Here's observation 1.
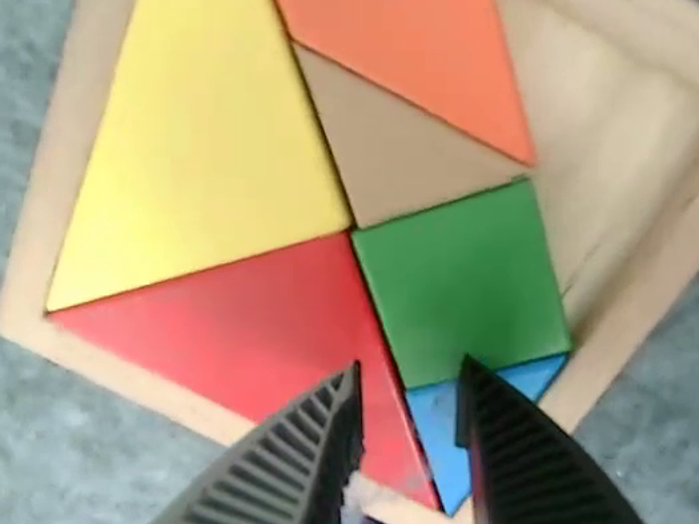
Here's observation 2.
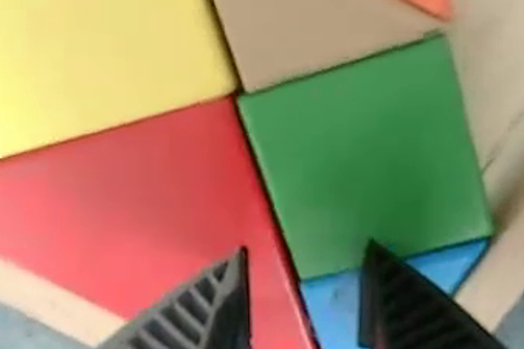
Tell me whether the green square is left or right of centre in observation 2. right
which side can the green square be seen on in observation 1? right
